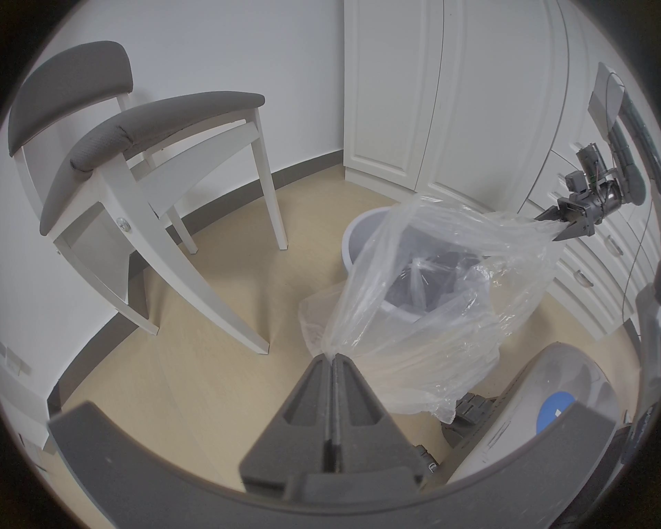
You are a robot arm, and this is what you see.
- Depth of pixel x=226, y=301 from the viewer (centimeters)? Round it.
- 46 centimeters
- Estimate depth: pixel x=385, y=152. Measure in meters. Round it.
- 0.66 meters
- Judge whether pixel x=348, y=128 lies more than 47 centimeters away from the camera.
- Yes
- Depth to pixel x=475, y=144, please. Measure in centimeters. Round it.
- 40 centimeters
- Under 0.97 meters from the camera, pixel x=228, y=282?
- Yes
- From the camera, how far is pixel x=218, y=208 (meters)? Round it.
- 0.69 meters
